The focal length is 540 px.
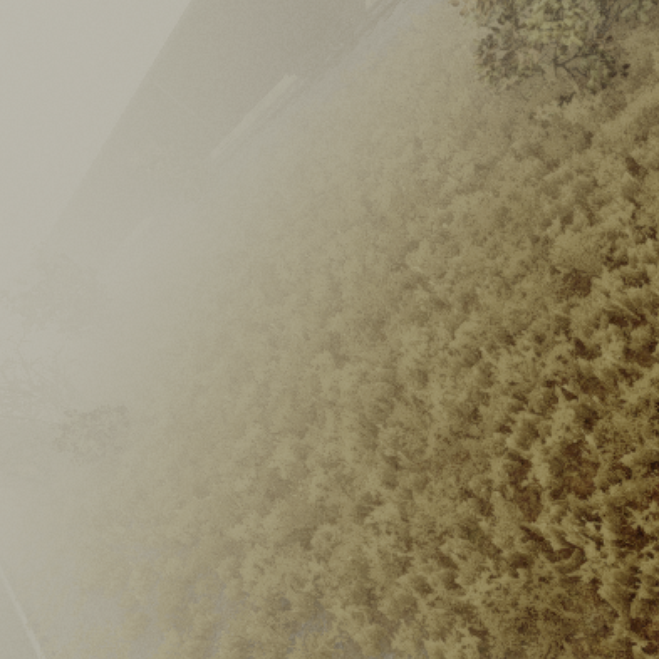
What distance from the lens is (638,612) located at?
3.94 metres

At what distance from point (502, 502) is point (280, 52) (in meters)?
20.3

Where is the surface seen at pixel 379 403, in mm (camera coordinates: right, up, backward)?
(802, -1133, -8051)

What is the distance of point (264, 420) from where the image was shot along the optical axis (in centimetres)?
1121

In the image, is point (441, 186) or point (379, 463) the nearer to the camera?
point (379, 463)

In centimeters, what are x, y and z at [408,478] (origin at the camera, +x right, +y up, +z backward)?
(106, -198, -688)

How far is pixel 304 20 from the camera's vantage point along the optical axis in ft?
64.9

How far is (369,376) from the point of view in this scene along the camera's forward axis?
8.93 meters

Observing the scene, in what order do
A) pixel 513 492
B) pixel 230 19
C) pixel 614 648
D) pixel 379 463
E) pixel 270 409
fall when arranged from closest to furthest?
pixel 614 648
pixel 513 492
pixel 379 463
pixel 270 409
pixel 230 19

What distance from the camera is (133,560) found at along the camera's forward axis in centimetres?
1313

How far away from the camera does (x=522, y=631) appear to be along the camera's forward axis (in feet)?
16.0

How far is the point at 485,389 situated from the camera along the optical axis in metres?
6.69

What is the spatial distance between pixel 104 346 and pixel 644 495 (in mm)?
30665

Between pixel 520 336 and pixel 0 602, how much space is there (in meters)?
21.8

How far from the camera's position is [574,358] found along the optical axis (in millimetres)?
5897

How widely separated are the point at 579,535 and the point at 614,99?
22.1 feet

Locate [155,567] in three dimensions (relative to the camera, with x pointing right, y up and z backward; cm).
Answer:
(-343, -483, -1110)

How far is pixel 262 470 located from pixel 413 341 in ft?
11.9

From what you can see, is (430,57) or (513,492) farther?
(430,57)

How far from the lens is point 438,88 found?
1239 centimetres

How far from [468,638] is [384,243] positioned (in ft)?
25.8

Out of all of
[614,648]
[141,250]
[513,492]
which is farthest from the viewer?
[141,250]

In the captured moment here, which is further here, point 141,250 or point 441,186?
point 141,250
